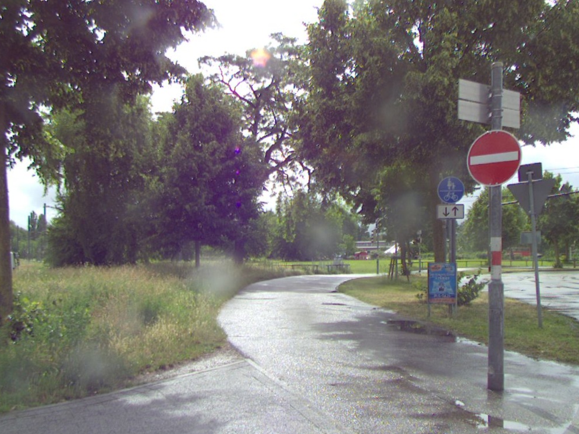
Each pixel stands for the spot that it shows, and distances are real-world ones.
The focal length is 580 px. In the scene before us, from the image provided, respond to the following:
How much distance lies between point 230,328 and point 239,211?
1758 cm

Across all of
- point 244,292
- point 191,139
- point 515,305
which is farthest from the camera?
point 191,139

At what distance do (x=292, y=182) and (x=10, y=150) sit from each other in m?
24.7

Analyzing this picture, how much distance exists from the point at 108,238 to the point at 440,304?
20509 mm

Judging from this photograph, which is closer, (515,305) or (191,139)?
(515,305)

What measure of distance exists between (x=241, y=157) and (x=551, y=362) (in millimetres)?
19298

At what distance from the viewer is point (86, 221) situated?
2998 cm

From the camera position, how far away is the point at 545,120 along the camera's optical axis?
48.2 feet

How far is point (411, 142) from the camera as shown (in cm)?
1389

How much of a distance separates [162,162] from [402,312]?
1724cm

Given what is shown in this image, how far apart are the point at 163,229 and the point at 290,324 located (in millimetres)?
15092

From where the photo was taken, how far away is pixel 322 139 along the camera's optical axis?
53.6 feet

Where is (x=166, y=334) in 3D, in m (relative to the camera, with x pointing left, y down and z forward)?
(1.97, 1.79, 8.96)

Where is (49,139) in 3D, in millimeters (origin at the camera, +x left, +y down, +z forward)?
(4593, -1432, 10771)

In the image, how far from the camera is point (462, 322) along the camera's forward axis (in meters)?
11.9

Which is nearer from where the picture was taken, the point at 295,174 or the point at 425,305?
the point at 425,305

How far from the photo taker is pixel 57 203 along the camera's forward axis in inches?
1306

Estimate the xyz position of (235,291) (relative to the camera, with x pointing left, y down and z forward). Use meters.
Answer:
(1.85, 2.44, 19.37)

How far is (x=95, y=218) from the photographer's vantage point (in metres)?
33.1

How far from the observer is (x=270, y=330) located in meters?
10.4

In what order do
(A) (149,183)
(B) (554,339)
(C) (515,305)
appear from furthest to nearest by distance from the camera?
(A) (149,183)
(C) (515,305)
(B) (554,339)

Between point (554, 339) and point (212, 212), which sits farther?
point (212, 212)

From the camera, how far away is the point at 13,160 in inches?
387
